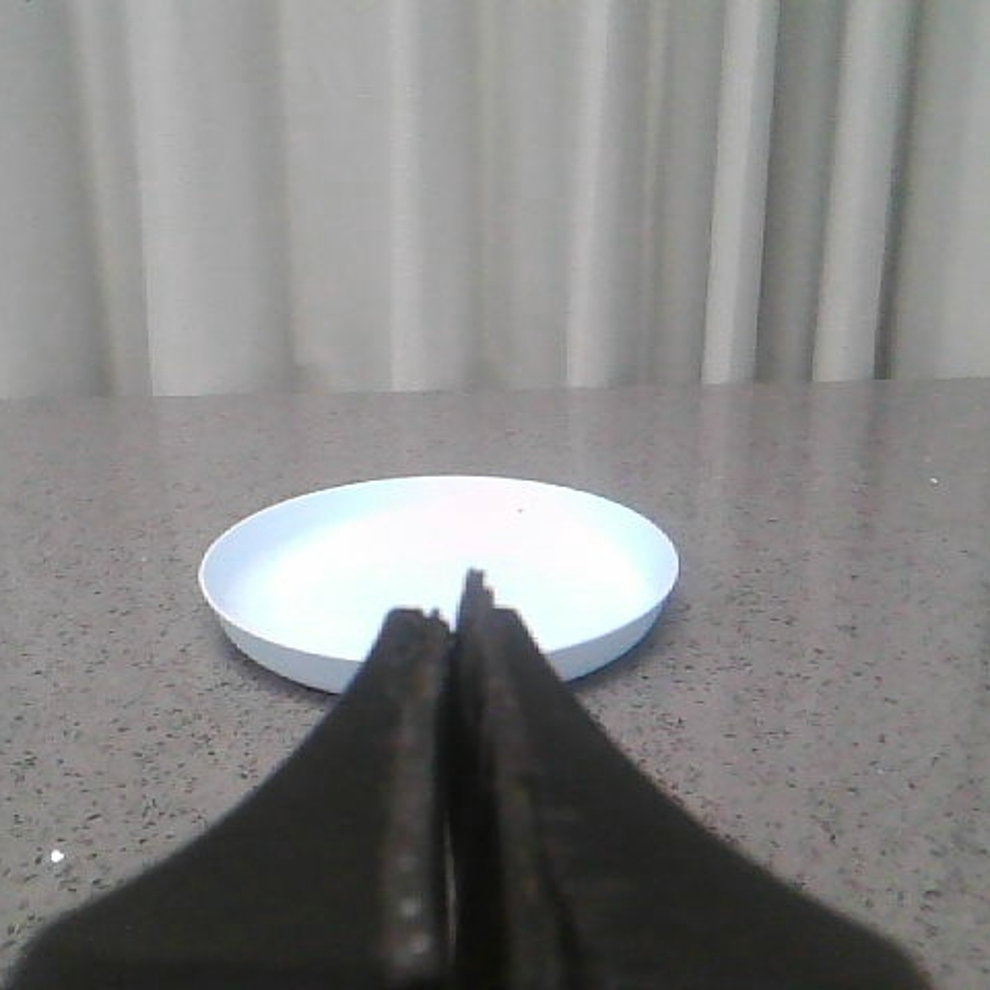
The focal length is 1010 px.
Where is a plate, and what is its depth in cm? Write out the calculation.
Position in the image: (302, 578)
Opposite edges: (203, 592), (677, 567)
Size in the image = sqrt((677 - 203)^2 + (592 - 567)^2) = 475 px
Real size ≈ 17.7 cm
Distance = focal length * real size / size in the image = 1010 * 17.7 / 475 = 37.6 cm
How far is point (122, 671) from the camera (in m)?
0.351
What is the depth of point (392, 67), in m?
0.692
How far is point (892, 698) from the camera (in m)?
0.326
